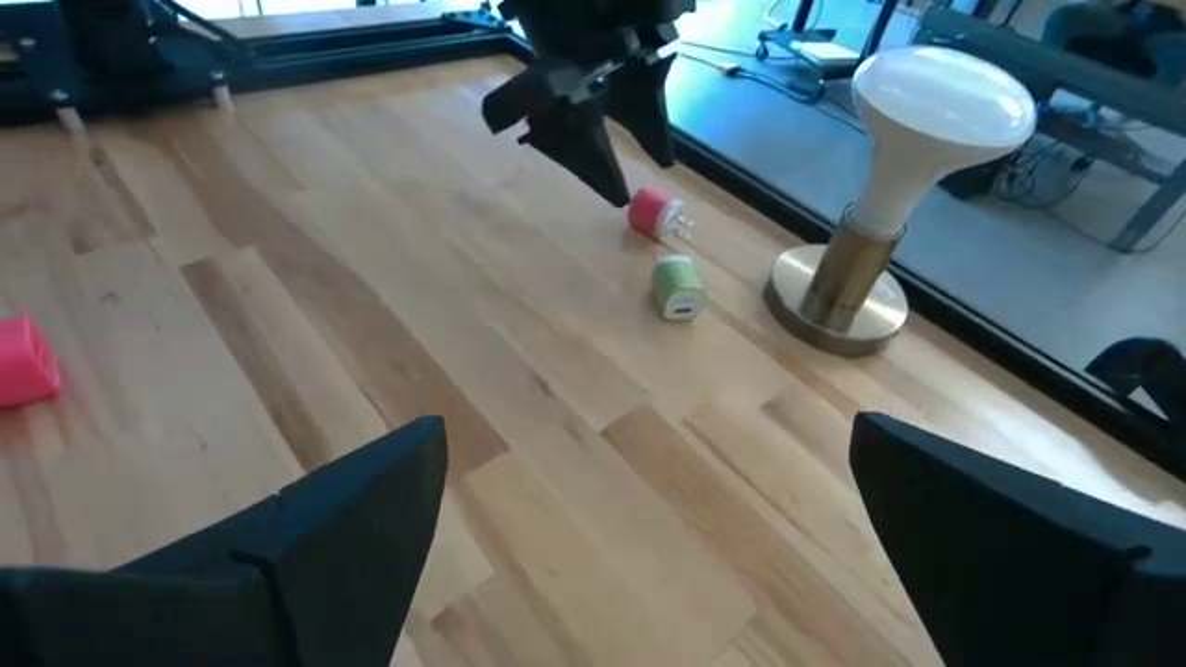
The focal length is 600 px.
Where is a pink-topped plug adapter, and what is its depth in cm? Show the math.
Location: (30, 378)
Edge pixels: (30, 319), (30, 401)
Size in the image = 401 - 319 = 82 px
Actual size ≈ 3.9 cm
Distance = focal length * actual size / size in the image = 600 * 3.9 / 82 = 28.5 cm
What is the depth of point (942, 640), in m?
0.09
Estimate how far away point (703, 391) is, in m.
0.37
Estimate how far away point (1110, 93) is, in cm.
248.2
